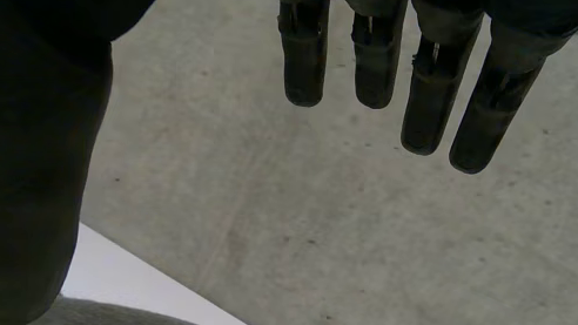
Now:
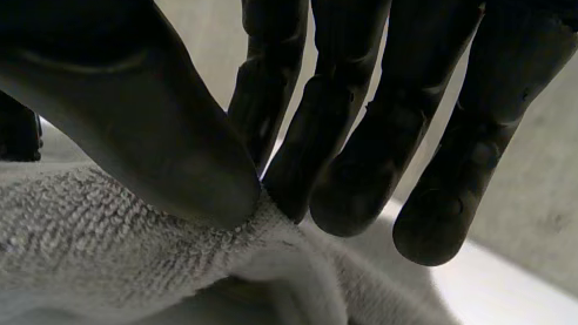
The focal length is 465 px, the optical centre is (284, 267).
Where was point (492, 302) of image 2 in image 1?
out of view
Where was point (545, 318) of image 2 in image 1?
out of view
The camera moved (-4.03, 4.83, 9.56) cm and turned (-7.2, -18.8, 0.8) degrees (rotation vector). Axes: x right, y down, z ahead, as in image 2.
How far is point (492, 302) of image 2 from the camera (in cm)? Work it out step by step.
Match in image 1: out of view, so can't triangulate
Depth ≈ 48.0 cm
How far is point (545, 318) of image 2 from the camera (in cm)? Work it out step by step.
Match in image 1: out of view, so can't triangulate
Depth ≈ 48.9 cm
